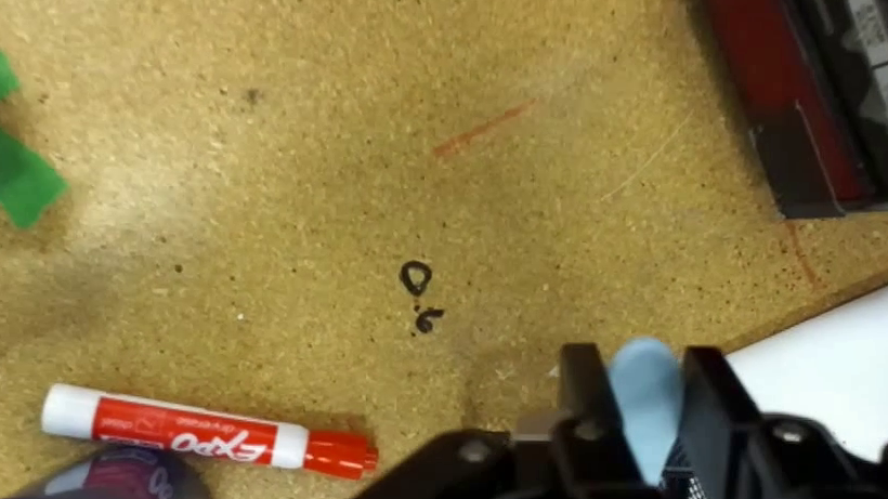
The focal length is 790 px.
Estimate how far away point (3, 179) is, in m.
0.28
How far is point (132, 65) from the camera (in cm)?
28.7
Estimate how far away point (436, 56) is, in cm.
31.2
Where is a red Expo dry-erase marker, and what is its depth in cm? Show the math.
Pixel: (206, 432)
Opposite edges: (43, 407), (376, 458)
Size in the image = √((376 - 43)² + (458 - 407)²) = 337 px
Real size ≈ 11.7 cm
Depth = focal length · real size / size in the image = 790 · 11.7 / 337 = 27.4 cm
